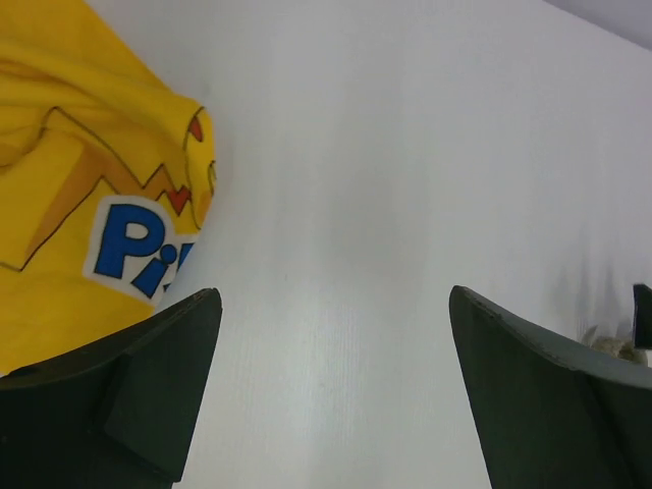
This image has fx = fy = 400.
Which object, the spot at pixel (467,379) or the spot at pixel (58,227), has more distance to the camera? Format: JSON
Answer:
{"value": "spot at pixel (58,227)"}
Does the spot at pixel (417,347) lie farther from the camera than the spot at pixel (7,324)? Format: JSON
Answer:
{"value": true}
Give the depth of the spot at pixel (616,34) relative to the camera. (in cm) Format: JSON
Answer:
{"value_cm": 62.6}
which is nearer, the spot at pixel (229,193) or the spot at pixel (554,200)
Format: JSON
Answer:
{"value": "spot at pixel (229,193)"}
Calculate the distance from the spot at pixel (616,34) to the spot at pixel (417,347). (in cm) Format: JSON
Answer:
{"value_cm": 60.1}
